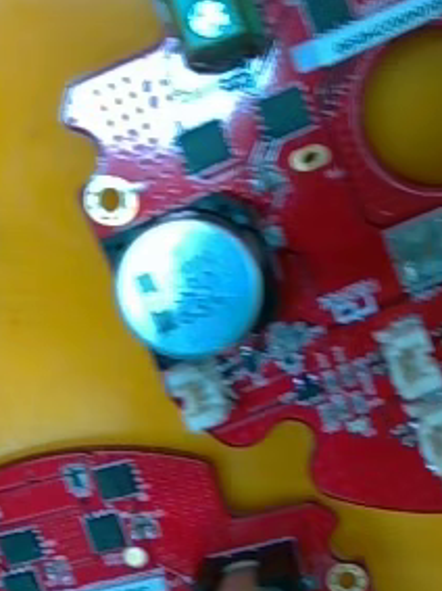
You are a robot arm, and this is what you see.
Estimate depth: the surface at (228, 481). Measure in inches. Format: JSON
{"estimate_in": 5.0}

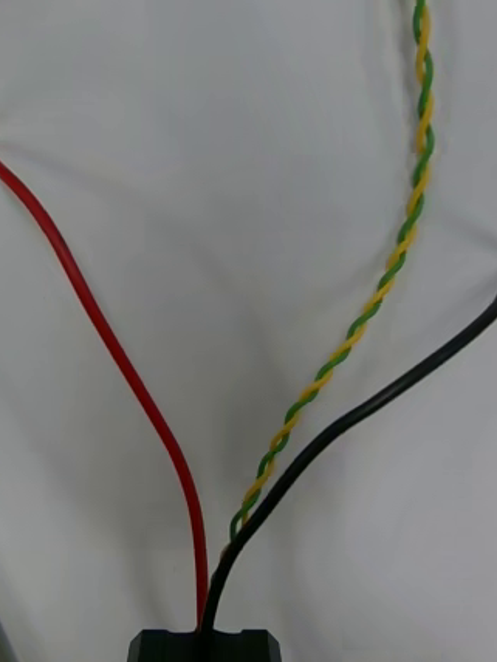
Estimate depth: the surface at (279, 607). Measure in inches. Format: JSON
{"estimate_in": 4.9}

